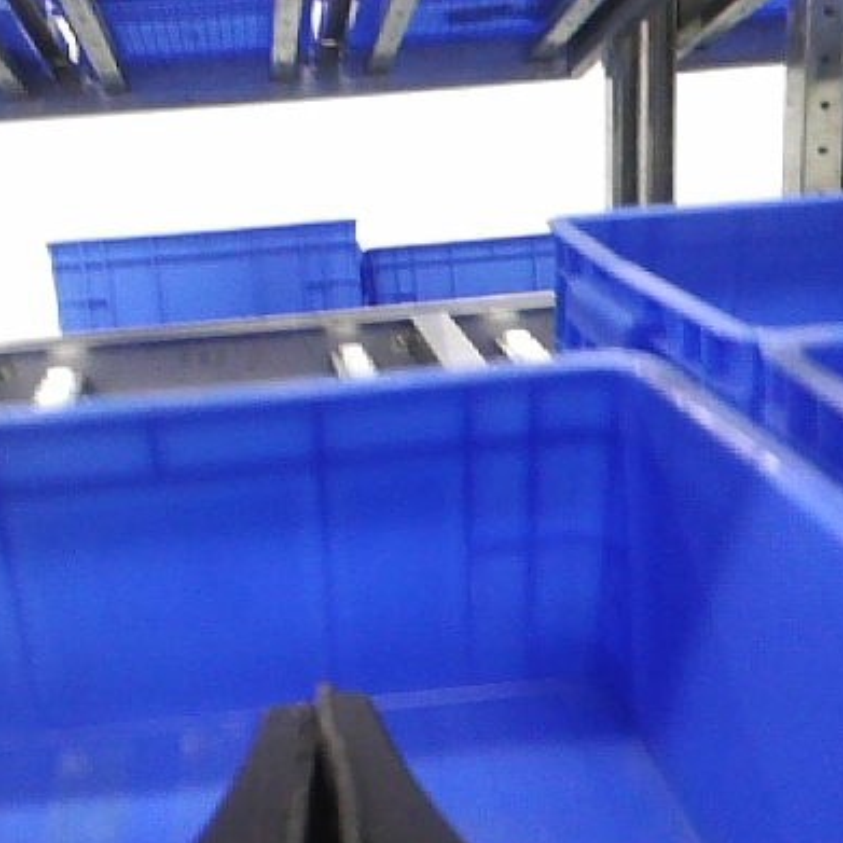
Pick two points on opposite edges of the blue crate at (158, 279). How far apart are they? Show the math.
True size ≈ 36.6 cm
Edges: (57, 286), (358, 264)
Size in the image = √((358 − 57)² + (286 − 264)²) = 302 px
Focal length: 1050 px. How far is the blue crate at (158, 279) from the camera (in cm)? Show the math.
Distance from the camera = focal length × true size / size in the image = 1050 × 36.6 / 302 = 127.3 cm
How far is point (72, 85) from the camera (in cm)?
162.7
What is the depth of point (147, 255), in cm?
127.8
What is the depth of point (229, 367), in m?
1.02
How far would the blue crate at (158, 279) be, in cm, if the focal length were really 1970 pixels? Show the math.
Distance from the camera = focal length × true size / size in the image = 1970 × 36.6 / 302 = 238.7 cm
